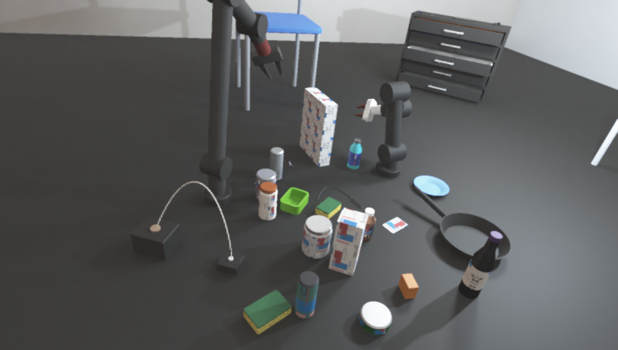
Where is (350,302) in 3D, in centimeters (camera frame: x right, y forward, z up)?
(12.0, 103.6, -36.3)

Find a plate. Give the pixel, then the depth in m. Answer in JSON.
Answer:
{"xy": [431, 185], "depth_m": 1.589}

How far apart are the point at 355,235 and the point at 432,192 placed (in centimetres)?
65.4

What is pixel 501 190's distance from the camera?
5.301 feet

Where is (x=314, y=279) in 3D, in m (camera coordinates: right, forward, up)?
(0.014, 0.921, -0.266)

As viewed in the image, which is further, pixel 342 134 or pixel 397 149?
pixel 342 134

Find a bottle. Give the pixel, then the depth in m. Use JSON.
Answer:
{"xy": [479, 267], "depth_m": 1.024}

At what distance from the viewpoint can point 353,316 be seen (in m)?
0.996

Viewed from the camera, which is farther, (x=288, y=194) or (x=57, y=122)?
(x=57, y=122)

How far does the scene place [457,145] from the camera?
195.8 centimetres

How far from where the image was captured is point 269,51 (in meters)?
1.387

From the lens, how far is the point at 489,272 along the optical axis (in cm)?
102.7

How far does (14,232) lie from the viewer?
3.730 feet

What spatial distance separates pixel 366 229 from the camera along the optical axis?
121.9 cm

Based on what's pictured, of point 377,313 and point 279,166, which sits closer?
point 377,313

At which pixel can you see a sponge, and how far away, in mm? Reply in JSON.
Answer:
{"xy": [328, 208], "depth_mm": 1341}

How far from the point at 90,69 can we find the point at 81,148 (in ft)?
3.587

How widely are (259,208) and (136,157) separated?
0.665m

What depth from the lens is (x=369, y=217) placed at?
1.206m

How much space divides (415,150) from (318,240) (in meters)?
0.964
